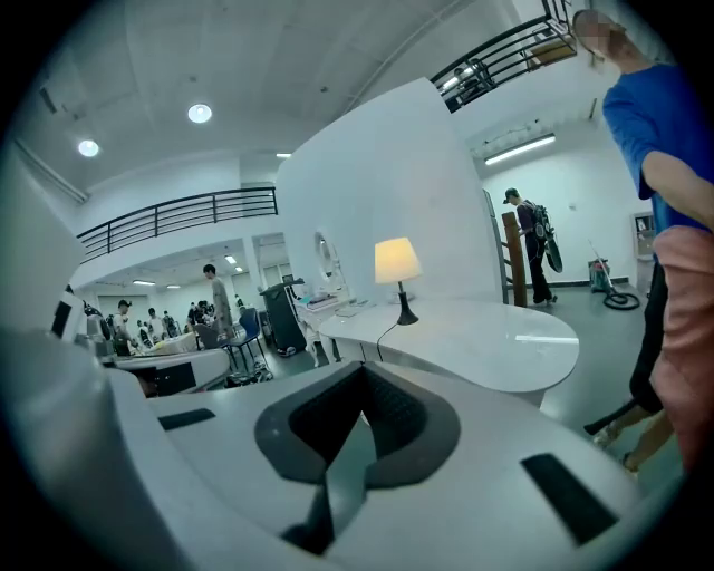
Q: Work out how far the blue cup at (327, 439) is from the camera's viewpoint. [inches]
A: Not in frame.
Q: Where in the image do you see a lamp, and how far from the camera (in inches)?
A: (398, 264), 25.3 inches
